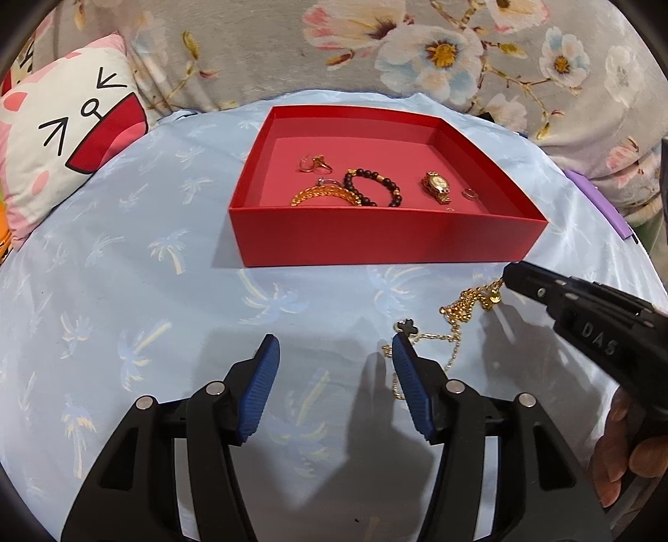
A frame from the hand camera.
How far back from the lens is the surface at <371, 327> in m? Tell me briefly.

Roughly 0.146 m from the viewpoint.

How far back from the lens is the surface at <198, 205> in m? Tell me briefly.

Roughly 0.214 m from the viewpoint.

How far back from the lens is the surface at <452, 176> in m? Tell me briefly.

Roughly 0.278 m from the viewpoint.

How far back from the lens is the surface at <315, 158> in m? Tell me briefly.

Roughly 0.255 m from the viewpoint.

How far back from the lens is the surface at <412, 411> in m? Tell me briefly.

Roughly 0.080 m from the viewpoint.

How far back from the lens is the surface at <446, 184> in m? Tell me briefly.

Roughly 0.235 m from the viewpoint.

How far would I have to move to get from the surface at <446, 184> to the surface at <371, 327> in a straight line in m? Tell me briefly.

It comes to 0.177 m.

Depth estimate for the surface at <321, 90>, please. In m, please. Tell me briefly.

0.418 m or so.

